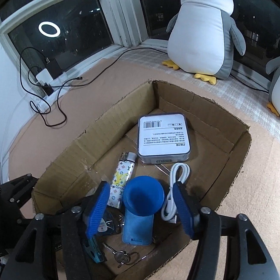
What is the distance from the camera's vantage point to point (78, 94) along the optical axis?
340 millimetres

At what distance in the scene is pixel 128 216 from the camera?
0.14 meters

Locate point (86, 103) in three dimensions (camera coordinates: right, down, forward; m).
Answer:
(-0.131, -0.093, 0.305)

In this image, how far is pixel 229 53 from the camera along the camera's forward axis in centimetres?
20.7

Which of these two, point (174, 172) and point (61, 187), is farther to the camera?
point (61, 187)

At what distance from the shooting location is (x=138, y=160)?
7.60 inches

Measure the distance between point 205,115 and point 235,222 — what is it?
5.73 inches

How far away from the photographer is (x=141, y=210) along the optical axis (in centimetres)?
13.6

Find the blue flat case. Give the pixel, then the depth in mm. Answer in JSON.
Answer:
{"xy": [138, 228], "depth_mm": 135}

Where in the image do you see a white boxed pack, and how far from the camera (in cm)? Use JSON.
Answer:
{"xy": [162, 138], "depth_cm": 17.2}

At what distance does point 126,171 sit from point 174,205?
0.08 meters

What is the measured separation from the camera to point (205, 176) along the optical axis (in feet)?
0.52

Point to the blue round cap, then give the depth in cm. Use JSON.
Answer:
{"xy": [143, 198], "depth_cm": 14.3}

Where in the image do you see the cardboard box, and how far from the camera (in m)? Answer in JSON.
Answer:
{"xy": [237, 151], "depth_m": 0.137}

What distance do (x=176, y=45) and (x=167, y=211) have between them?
13.71 inches

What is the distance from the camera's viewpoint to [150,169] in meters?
0.18

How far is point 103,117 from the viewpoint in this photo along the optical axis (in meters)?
0.18

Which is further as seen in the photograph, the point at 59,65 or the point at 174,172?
the point at 59,65

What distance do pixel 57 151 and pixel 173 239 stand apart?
0.27 m

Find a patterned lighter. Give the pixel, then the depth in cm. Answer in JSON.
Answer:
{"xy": [122, 174], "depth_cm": 17.3}

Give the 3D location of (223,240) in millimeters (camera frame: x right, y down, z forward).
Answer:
(111, 129, 110)

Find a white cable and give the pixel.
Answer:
(172, 176)

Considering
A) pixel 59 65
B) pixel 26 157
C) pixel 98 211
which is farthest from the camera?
pixel 59 65
